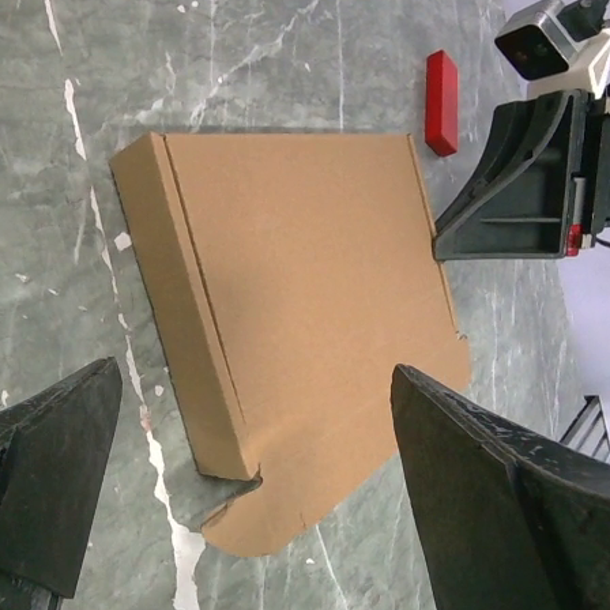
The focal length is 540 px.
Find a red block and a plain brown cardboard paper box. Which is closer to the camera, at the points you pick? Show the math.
Red block: pixel (441, 98), depth ≈ 41.9 cm
Plain brown cardboard paper box: pixel (293, 278), depth ≈ 22.9 cm
Compare the depths: 22.9 < 41.9
Closer: plain brown cardboard paper box
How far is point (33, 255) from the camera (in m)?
0.18
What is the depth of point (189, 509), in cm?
21.4
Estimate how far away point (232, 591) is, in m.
0.22
